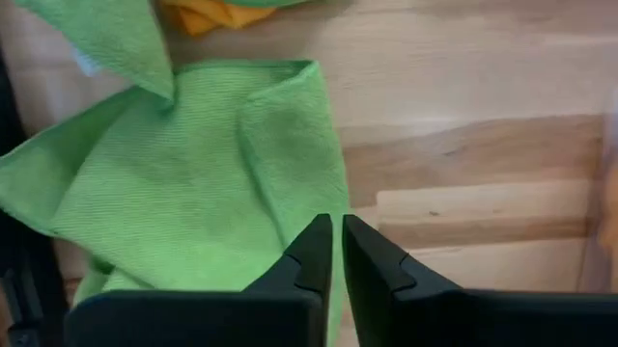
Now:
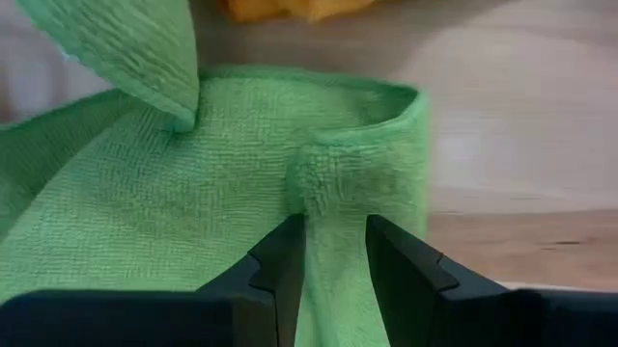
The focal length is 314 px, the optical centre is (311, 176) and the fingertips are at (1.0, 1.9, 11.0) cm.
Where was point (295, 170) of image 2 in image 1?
[241, 121]
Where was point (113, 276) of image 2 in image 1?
[137, 211]
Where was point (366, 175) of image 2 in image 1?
[285, 121]
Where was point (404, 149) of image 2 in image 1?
[306, 97]
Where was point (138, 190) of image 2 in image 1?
[146, 151]
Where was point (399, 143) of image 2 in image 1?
[301, 93]
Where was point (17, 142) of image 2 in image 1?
[65, 136]
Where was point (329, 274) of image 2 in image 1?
[280, 193]
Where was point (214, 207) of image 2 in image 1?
[196, 156]
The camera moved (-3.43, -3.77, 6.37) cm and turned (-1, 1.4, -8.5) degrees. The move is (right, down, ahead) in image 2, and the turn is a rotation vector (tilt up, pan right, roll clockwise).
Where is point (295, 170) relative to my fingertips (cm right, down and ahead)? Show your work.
In image 1: (241, 121)
Lens distortion: small
Corrected for the turn = (241, 121) rotated by (1, -1.4, 8.5) degrees = (242, 105)
Parallax in y = 105 - 170 = -65 px
Pixels from centre = 105 - 176 = -71 px
Depth = (focal length * move down - pixels from centre * move ahead) / parallax = (314 * (-3.77) - (-71) * 6.37) / (-65) = (-1183.78 - (-452.27)) / (-65) = -731.51 / (-65) = 11.3 cm
Right of the camera = (x - centre x) * depth / focal length = (295 - 311) * 11.3 / 314 = -0.6 cm
Down from the camera = (y - centre y) * depth / focal length = (170 - 176) * 11.3 / 314 = -0.2 cm
Offset = (right, down, depth) - fingertips = (-0.6, -0.2, 11.3) - (1.0, 1.9, 11.0) = (-1.6, -2.1, 0.3) cm
Would closing now pinch that exact spot? no
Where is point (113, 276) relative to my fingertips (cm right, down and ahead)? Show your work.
In image 1: (137, 211)
Lens distortion: small
Corrected for the turn = (137, 211) rotated by (1, -1.4, 8.5) degrees = (124, 179)
Parallax in y = 179 - 276 = -97 px
Pixels from centre = 179 - 176 = 3 px
Depth = (focal length * move down - pixels from centre * move ahead) / parallax = (314 * (-3.77) - 3 * 6.37) / (-97) = (-1183.78 - 19.11) / (-97) = -1202.89 / (-97) = 12.4 cm
Right of the camera = (x - centre x) * depth / focal length = (113 - 311) * 12.4 / 314 = -7.8 cm
Down from the camera = (y - centre y) * depth / focal length = (276 - 176) * 12.4 / 314 = 3.9 cm
Offset = (right, down, depth) - fingertips = (-7.8, 3.9, 12.4) - (1.0, 1.9, 11.0) = (-8.8, 2.0, 1.4) cm
Would closing now pinch that exact spot? no
